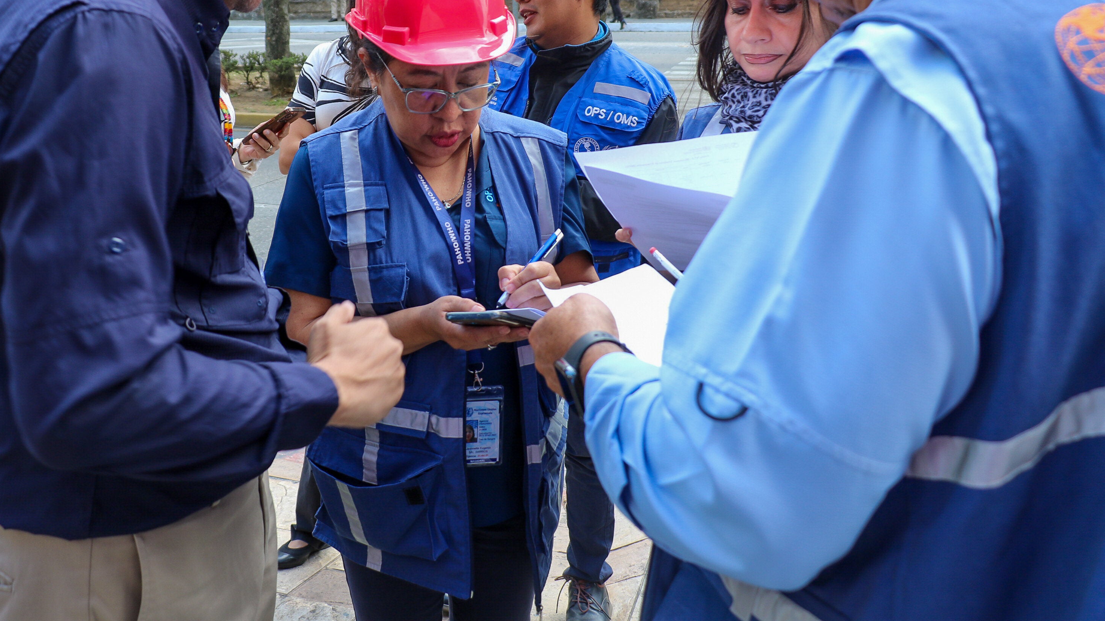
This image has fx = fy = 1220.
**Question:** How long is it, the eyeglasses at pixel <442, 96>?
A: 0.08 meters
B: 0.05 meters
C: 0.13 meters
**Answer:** C

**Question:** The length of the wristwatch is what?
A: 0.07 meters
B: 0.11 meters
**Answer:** A

